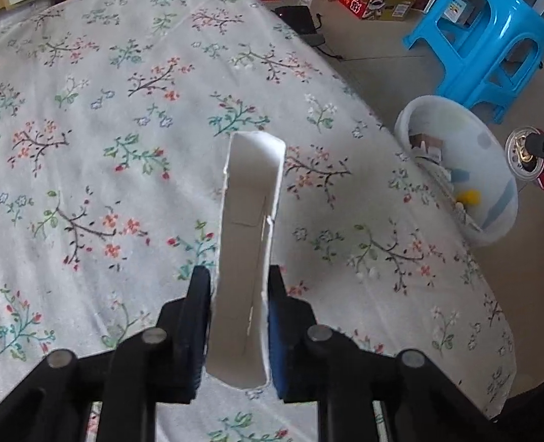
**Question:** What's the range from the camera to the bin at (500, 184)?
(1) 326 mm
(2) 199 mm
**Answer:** (1)

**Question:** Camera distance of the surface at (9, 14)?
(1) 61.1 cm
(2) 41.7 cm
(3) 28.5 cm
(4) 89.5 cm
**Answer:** (2)

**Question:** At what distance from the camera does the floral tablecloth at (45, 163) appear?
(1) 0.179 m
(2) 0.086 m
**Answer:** (1)

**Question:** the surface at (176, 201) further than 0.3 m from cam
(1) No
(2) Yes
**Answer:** (1)

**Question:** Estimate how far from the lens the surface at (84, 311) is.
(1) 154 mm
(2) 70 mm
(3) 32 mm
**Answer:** (1)

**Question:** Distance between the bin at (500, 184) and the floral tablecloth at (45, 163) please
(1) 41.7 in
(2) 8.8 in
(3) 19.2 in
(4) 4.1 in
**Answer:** (3)

